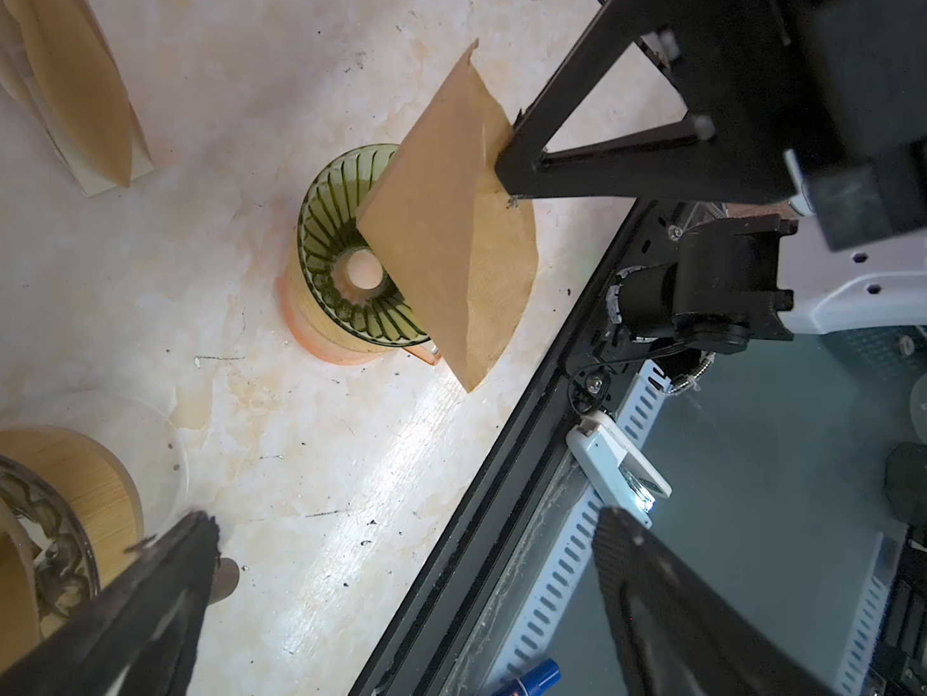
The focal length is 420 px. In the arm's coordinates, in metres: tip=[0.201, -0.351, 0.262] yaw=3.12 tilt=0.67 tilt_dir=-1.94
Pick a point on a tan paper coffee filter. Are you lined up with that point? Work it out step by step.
Tan paper coffee filter: at (444, 229)
Going straight down, the gripper lands at: (314, 420)
Gap right in the image ≈ 0.031 m
Gap up in the image ≈ 0.086 m
Image right, in the arm's axes = (cos(yaw), sin(yaw)) = (cos(3.12), sin(3.12)) = (-1.000, 0.022)
Image up, in the arm's axes = (-sin(yaw), cos(yaw)) = (-0.022, -1.000)
Move = gap right × image right + gap up × image up = 0.031 × (-1.000, 0.022) + 0.086 × (-0.022, -1.000) = (-0.033, -0.085) m
Target = tip + move = (0.201, -0.351) + (-0.033, -0.085) = (0.168, -0.436) m
Length of the move = √((-0.033)² + (-0.085)²) = 0.091 m
Lined up (within 0.02 m)? 0.091 ≥ 0.02, so no
